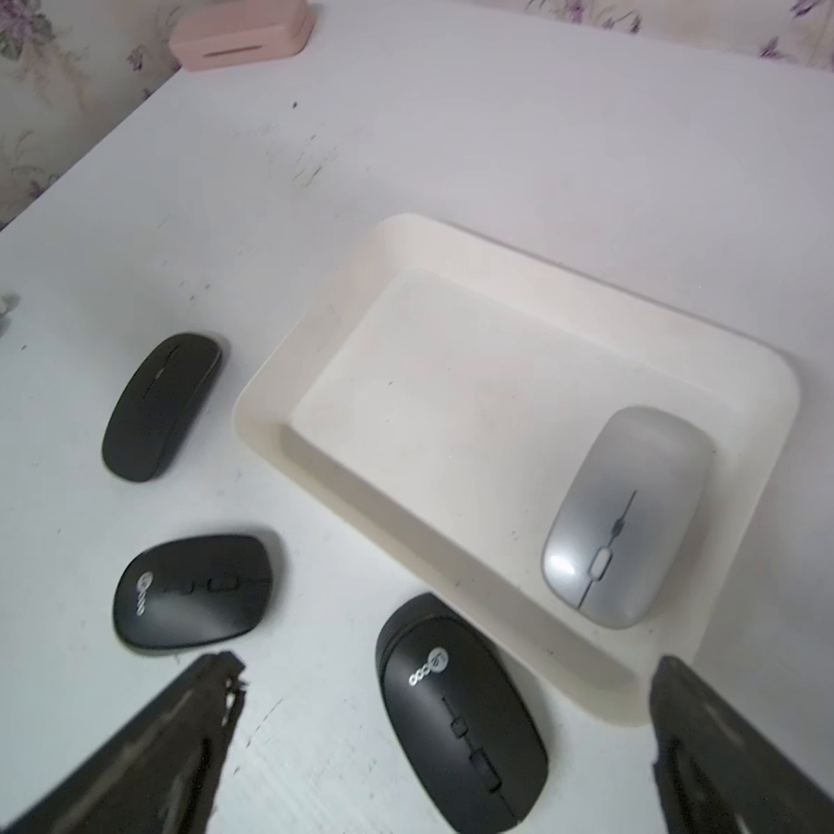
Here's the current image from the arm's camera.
the slim dark mouse at [166, 392] lateral offset from jaws: left 19 cm
jaw tip to the black mouse at [467, 734] distance: 14 cm
the silver mouse at [634, 496] distance (gripper tips): 18 cm
